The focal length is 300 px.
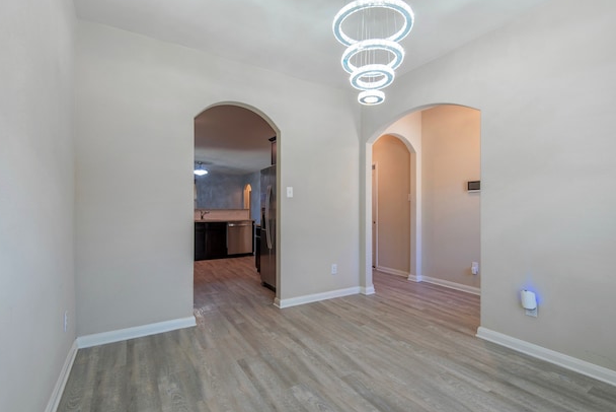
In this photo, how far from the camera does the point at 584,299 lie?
7.17 ft

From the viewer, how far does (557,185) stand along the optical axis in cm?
232

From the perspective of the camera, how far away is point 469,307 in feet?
11.7

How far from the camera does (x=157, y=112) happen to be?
2917mm

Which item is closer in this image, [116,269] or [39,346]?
[39,346]

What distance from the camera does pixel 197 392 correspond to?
1944 millimetres

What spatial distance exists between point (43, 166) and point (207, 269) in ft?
15.2

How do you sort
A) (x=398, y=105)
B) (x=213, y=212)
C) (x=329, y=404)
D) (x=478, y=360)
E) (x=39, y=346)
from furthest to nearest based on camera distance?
1. (x=213, y=212)
2. (x=398, y=105)
3. (x=478, y=360)
4. (x=329, y=404)
5. (x=39, y=346)

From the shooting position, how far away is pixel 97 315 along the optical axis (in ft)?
8.61

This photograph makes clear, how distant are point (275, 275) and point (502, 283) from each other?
2657mm

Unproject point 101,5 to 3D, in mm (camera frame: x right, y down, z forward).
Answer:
(-1677, -1629, 2431)

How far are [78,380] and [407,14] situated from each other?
10.4 ft

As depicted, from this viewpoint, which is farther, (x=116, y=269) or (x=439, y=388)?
(x=116, y=269)

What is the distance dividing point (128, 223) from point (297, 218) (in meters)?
1.82

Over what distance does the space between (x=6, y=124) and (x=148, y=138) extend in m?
1.77

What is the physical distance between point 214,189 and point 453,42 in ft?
30.8

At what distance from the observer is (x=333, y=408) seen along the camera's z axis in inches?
70.1

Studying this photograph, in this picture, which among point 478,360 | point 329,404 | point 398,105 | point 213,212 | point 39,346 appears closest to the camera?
point 39,346

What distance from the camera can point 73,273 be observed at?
2.47 meters

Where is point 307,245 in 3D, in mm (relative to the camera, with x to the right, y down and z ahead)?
(-4, 503, 3818)

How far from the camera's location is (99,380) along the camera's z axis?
2074mm

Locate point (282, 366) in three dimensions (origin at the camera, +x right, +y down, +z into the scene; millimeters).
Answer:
(-196, 1224, 2256)

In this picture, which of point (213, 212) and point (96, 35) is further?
point (213, 212)
